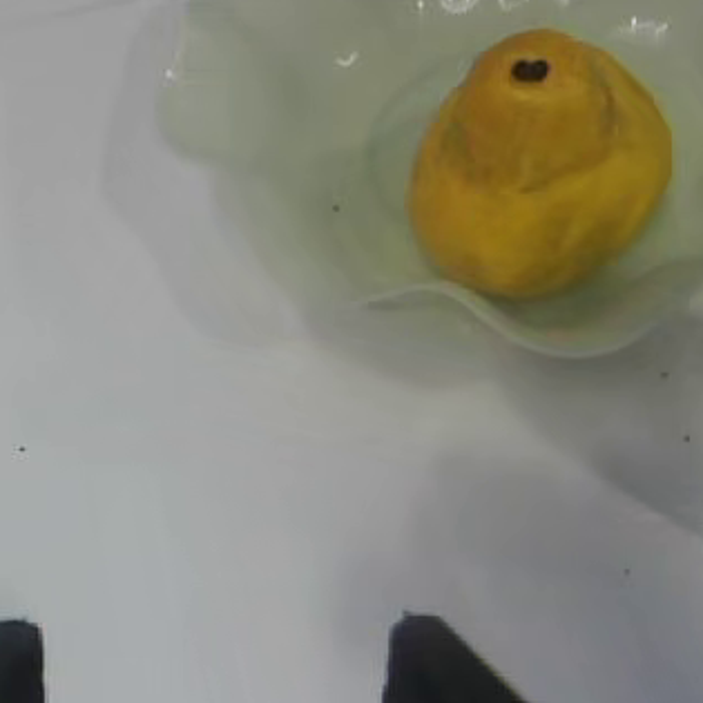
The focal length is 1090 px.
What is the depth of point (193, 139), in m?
0.334
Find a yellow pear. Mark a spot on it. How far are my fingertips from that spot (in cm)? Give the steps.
Where the fingertips would meet: at (211, 697), depth: about 12.0 cm
Yellow pear: at (543, 159), depth: about 29.0 cm
Forward = object depth - fingertip depth = 29.0 - 12.0 = 17.0 cm
Right of the fingertips: about 9.0 cm
Down from the fingertips: about -9.7 cm
Straight-line distance = sqrt(forward^2 + right^2 + down^2) = sqrt(17.0^2 + 9.0^2 + (-9.7)^2) = 21.5 cm
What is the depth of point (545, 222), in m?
0.303
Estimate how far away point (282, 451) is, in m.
0.333
